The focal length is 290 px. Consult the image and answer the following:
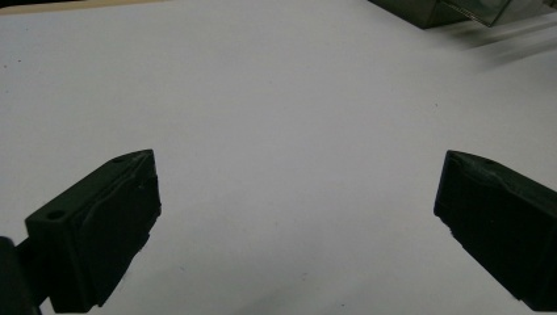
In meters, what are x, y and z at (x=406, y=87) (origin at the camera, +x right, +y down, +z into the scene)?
(0.120, -0.064, 0.262)

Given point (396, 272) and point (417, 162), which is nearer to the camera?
point (396, 272)

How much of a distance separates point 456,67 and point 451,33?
10.1 centimetres

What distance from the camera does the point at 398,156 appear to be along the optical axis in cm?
19.7

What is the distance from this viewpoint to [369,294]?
131 mm

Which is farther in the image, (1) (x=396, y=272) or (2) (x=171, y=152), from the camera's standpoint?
(2) (x=171, y=152)

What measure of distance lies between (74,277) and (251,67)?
0.235 meters

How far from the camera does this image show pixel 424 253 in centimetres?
14.8

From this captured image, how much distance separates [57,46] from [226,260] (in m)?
0.273

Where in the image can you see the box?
(452, 9)

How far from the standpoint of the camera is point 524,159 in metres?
0.205

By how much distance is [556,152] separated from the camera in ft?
0.698

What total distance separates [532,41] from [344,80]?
298mm

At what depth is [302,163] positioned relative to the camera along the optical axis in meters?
0.186

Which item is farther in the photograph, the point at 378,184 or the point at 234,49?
the point at 234,49

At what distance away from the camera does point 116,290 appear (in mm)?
124

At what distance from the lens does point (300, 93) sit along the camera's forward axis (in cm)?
24.1

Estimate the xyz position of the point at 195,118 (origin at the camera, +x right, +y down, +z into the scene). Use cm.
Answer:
(-6.0, -2.8, 20.9)
